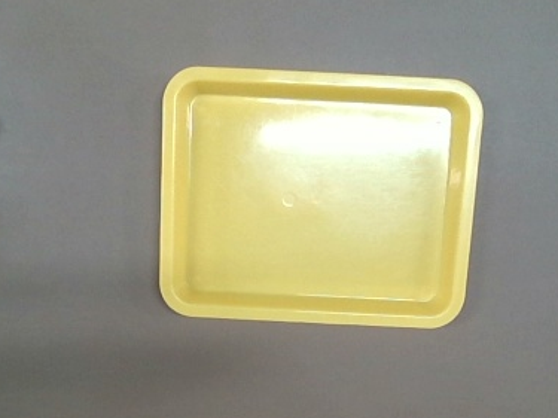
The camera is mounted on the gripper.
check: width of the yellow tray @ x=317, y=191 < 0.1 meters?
No.
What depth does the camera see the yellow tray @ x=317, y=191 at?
Estimated at 63.9 centimeters.
